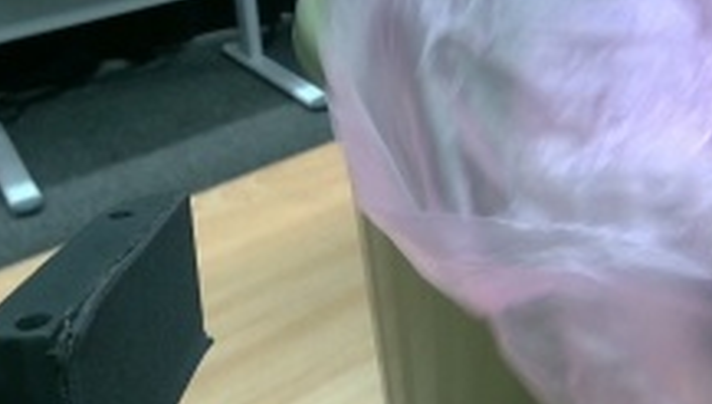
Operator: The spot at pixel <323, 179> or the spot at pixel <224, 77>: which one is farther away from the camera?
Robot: spot at pixel <224, 77>
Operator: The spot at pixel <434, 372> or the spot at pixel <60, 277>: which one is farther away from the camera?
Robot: spot at pixel <434, 372>
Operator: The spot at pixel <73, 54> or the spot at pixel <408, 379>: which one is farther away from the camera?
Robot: spot at pixel <73, 54>
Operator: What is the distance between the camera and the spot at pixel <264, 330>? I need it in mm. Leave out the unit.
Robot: 375
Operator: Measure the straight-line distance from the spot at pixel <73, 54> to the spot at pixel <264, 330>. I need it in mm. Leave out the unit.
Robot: 1910
